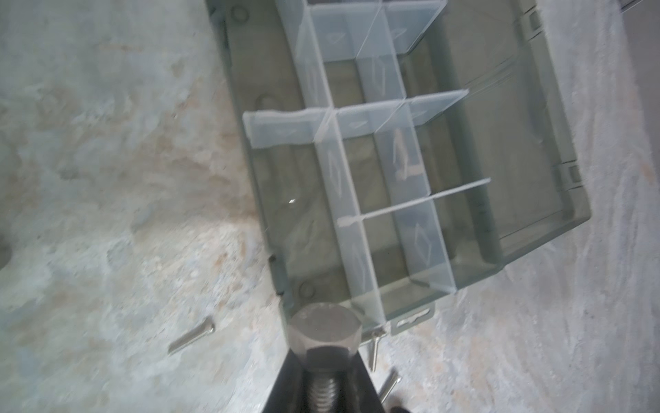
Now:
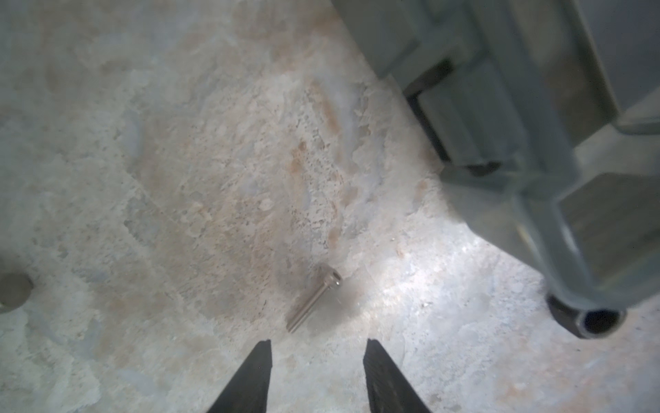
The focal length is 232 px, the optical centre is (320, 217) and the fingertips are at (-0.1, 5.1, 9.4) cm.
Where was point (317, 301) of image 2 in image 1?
[195, 341]
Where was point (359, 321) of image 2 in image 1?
[214, 361]
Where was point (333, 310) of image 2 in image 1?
[202, 349]
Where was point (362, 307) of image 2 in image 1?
[219, 352]
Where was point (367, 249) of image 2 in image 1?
[236, 318]
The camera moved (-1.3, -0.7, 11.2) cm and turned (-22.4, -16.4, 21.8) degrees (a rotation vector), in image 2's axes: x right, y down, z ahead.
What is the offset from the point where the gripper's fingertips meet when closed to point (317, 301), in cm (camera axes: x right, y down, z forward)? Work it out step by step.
Match in image 1: (195, 341)
Lens distortion: small, but non-square pixels can throw off triangulation
Depth by eye ≈ 10.6 cm
Right of the camera ≈ -0.1 cm
Down from the camera ≈ 3.6 cm
Offset = (right, down, depth) - fingertips = (-0.1, 3.6, 10.6) - (-0.1, 5.1, 9.4) = (0.0, -1.5, 1.2) cm
Is that point where the fingertips would close? no
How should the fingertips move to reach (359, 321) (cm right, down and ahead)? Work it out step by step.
Match in image 1: (214, 361)
Lens distortion: small, but non-square pixels can throw off triangulation
Depth by eye ≈ 10.9 cm
Right of the camera ≈ 1.8 cm
Down from the camera ≈ 4.5 cm
Offset = (right, down, depth) - fingertips = (1.8, 4.5, 10.9) - (-0.1, 5.1, 9.4) = (1.9, -0.6, 1.5) cm
Is that point where the fingertips would close? no
